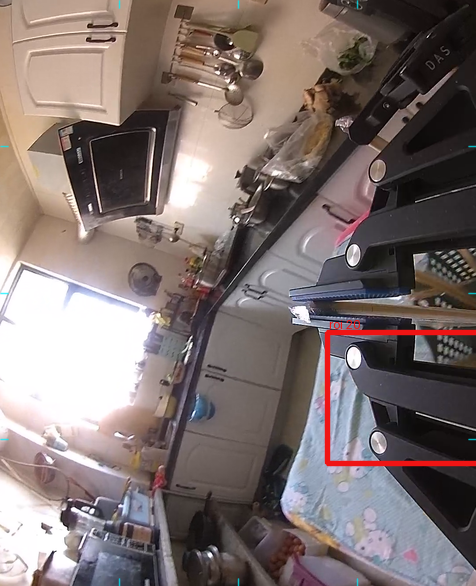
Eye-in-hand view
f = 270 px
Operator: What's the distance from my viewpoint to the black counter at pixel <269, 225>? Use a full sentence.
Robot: The black counter at pixel <269, 225> lies at roughly 100.5 centimeters from the camera.
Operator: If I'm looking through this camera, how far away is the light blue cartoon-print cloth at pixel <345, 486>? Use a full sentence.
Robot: In this image, the depth of the light blue cartoon-print cloth at pixel <345, 486> is roughly 39.1 centimeters.
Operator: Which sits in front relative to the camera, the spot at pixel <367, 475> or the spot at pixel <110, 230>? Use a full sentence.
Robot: Weighing the spot at pixel <367, 475> against the spot at pixel <110, 230> for camera distance, the nearer is the spot at pixel <367, 475>.
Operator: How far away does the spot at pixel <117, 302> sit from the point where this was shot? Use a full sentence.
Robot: The camera sees the spot at pixel <117, 302> at a depth of 227.7 centimeters.
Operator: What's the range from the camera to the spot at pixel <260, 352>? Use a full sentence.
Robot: In this image, the depth of the spot at pixel <260, 352> is roughly 183.2 centimeters.
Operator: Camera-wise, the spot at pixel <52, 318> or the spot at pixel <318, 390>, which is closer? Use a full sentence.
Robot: Of the two, the spot at pixel <52, 318> and the spot at pixel <318, 390>, the one nearest the camera is the spot at pixel <318, 390>.
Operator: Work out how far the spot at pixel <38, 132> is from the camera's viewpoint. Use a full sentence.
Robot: The spot at pixel <38, 132> lies at roughly 117.1 centimeters from the camera.
